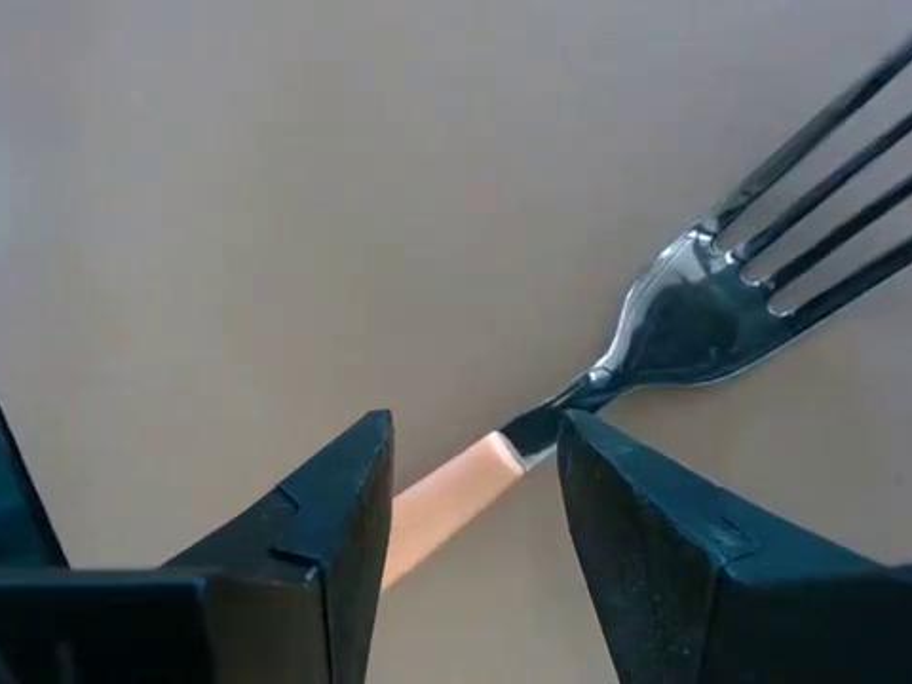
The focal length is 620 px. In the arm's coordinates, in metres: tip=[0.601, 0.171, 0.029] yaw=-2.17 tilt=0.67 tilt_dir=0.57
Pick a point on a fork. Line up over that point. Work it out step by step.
Fork: at (703, 329)
Where the gripper would land: (544, 425)
Error right in the image: about 0.028 m
Error up in the image: about 0.021 m
Image right, in the arm's axes = (cos(yaw), sin(yaw)) = (cos(-2.17), sin(-2.17)) = (-0.564, -0.826)
Image up, in the arm's axes = (-sin(yaw), cos(yaw)) = (0.826, -0.564)
Move = error right * image right + error up * image up = 0.028 * (-0.564, -0.826) + 0.021 * (0.826, -0.564) = (0.002, -0.035) m
Target = tip + move = (0.601, 0.171) + (0.002, -0.035) = (0.603, 0.136) m
Distance to move = sqrt(0.002^2 + (-0.035)^2) = 0.035 m
Lined up to begin with (within 0.02 m)? 0.035 >= 0.02, so no
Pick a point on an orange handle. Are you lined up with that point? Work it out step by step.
Orange handle: at (437, 506)
Where the gripper would land: (544, 425)
Error right in the image: about -0.021 m
Error up in the image: about -0.019 m
Image right, in the arm's axes = (cos(yaw), sin(yaw)) = (cos(-2.17), sin(-2.17)) = (-0.564, -0.826)
Image up, in the arm's axes = (-sin(yaw), cos(yaw)) = (0.826, -0.564)
Move = error right * image right + error up * image up = -0.021 * (-0.564, -0.826) + (-0.019) * (0.826, -0.564) = (-0.004, 0.028) m
Target = tip + move = (0.601, 0.171) + (-0.004, 0.028) = (0.597, 0.199) m
Distance to move = sqrt((-0.004)^2 + 0.028^2) = 0.028 m
Lined up (within 0.02 m)? 0.028 >= 0.02, so no
